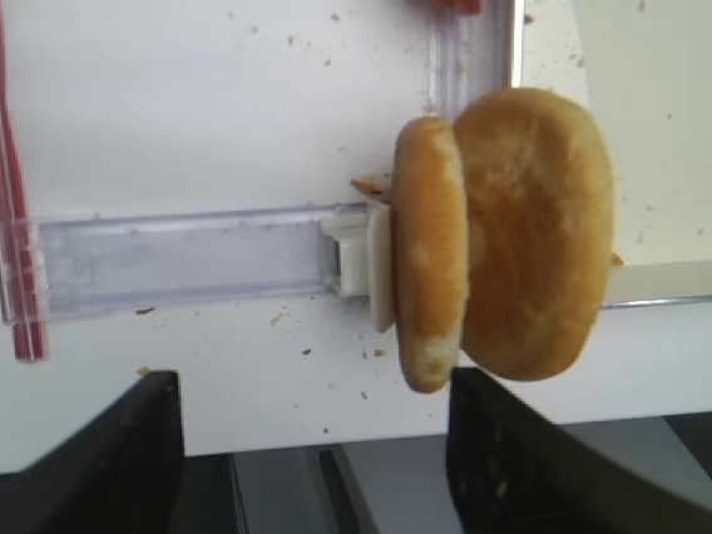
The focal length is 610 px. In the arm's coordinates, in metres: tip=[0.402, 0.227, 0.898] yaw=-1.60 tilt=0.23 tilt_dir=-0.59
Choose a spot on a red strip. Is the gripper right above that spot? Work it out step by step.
Red strip: at (23, 288)
Spot straight below the gripper: (272, 284)
Error right in the image ≈ -0.095 m
Error up in the image ≈ 0.001 m
Image right, in the arm's axes = (cos(yaw), sin(yaw)) = (cos(-1.60), sin(-1.60)) = (-0.029, -1.000)
Image up, in the arm's axes = (-sin(yaw), cos(yaw)) = (1.000, -0.029)
Move = error right * image right + error up * image up = -0.095 * (-0.029, -1.000) + 0.001 * (1.000, -0.029) = (0.004, 0.095) m
Target = tip + move = (0.402, 0.227) + (0.004, 0.095) = (0.406, 0.322) m
Distance to move = sqrt(0.004^2 + 0.095^2) = 0.095 m
Lined up (within 0.02 m)? 0.095 >= 0.02, so no
